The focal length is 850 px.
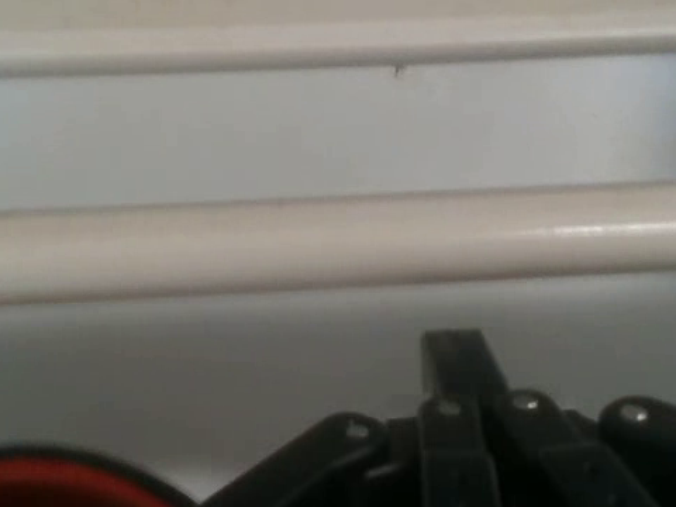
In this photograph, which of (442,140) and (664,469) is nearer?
(664,469)

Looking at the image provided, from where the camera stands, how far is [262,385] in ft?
0.96

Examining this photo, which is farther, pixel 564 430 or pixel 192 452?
pixel 192 452

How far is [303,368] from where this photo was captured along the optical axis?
295mm

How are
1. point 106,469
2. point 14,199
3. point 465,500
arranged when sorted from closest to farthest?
point 465,500 → point 106,469 → point 14,199

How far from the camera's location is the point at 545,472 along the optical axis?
0.375 ft

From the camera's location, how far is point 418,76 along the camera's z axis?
341mm

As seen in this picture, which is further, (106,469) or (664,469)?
(106,469)

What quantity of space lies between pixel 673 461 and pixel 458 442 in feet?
0.11

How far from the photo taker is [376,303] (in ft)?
1.00

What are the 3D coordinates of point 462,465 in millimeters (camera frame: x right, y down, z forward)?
(16, 28, 115)

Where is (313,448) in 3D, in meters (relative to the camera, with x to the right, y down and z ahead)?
(-0.004, 0.029, 0.126)

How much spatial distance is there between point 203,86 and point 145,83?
2.3cm

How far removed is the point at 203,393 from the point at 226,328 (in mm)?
24

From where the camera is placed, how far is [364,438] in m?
0.13

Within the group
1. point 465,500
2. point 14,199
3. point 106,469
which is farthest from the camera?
point 14,199

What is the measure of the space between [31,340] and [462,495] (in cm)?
21.8

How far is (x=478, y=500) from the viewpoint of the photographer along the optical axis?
0.352 ft

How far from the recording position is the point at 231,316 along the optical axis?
0.30 m

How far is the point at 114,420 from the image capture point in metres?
0.28

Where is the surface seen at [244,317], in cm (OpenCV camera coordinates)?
(-3.3, 2.3, 29.9)

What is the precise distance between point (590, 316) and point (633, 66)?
0.360ft

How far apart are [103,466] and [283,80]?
0.572ft
